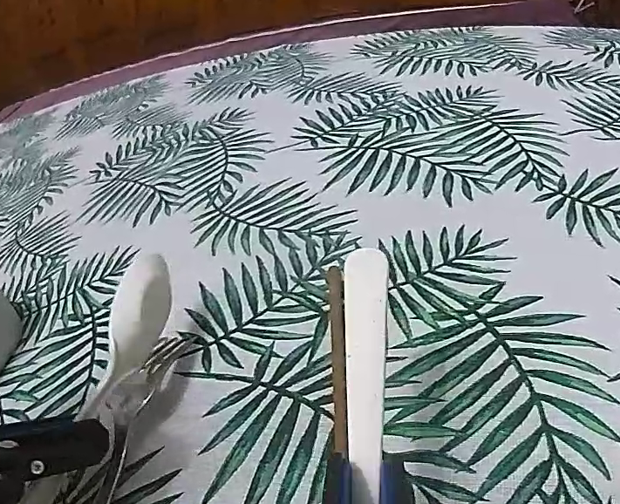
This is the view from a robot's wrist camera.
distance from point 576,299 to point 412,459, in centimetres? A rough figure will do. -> around 11 cm
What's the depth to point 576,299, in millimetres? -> around 215 mm
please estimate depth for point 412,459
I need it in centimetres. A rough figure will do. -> around 18 cm
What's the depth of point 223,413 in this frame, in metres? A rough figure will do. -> around 0.21 m
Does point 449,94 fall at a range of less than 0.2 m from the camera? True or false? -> false
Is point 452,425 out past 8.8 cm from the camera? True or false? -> true
